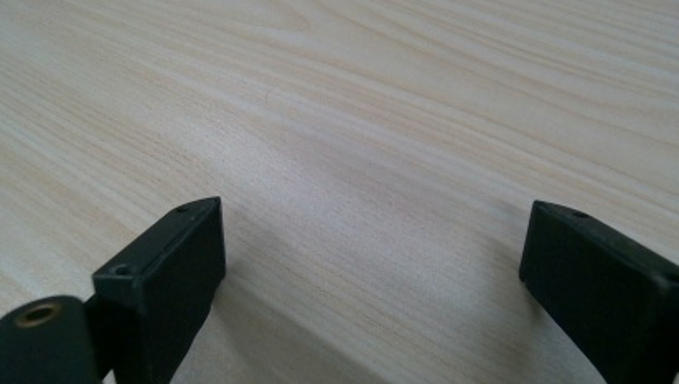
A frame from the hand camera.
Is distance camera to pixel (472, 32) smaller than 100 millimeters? no
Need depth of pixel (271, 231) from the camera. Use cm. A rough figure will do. approximately 11 centimeters
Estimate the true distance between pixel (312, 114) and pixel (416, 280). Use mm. approximately 67 millimeters
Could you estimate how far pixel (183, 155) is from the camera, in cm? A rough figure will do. approximately 12 centimeters
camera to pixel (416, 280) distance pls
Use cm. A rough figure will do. approximately 10 centimeters
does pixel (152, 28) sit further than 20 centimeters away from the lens no
